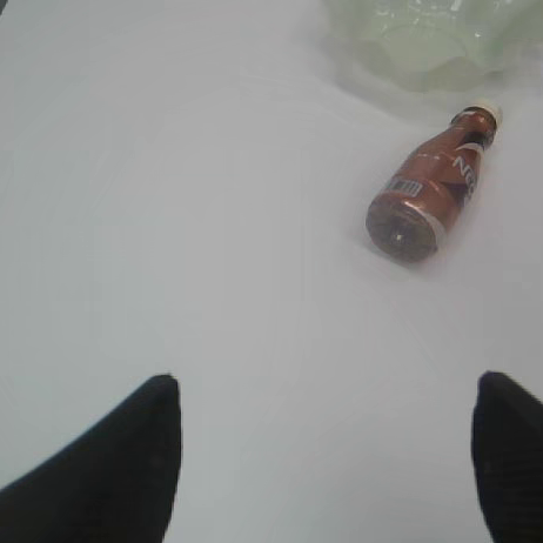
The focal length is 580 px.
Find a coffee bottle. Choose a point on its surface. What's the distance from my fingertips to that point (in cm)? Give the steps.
Where the fingertips would meet: pixel (326, 415), depth ≈ 12.0 cm
Coffee bottle: pixel (433, 195), depth ≈ 39.0 cm
Forward = object depth − fingertip depth = 39.0 − 12.0 = 27.0 cm
Right of the fingertips ≈ 7.7 cm
Down from the fingertips ≈ -7.7 cm
Total distance = √(forward² + right² + down²) = √(27.0² + 7.7² + (-7.7)²) = 29.1 cm
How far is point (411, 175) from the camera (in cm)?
40.2
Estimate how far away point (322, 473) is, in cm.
33.2
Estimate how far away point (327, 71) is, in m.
0.562
